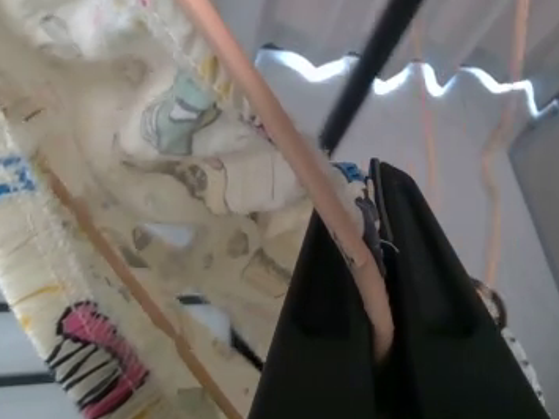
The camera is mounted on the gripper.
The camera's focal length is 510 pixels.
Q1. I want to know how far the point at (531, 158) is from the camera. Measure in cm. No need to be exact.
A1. It's 143 centimeters away.

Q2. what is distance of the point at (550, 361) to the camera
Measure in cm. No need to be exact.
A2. About 129 centimeters from the camera.

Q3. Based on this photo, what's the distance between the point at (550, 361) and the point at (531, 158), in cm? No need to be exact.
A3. They're about 57 centimeters apart.

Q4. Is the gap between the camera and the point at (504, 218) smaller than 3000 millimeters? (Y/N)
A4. Y

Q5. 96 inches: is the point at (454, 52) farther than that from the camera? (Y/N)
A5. N

